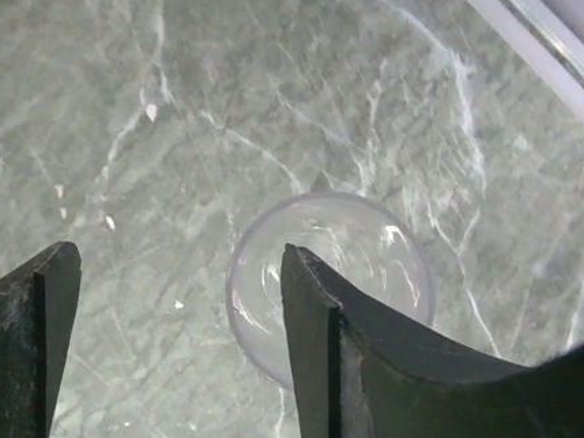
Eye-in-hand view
Point (387, 106) appears at a camera distance of 37.2 cm.
From the lens, point (554, 338) is about 36.8 cm away.
Point (72, 49) and point (368, 14) are 19.2 cm apart.
The distance separating point (554, 338) and point (121, 358) is roughly 25.5 cm.
The camera depth at point (121, 358) is 35.9 cm.
A straight line from point (204, 252) to point (436, 173) would be 14.8 cm long.
The z-distance from the camera to point (436, 173) is 37.1 cm.
Point (368, 14) has a depth from the camera of 37.5 cm.
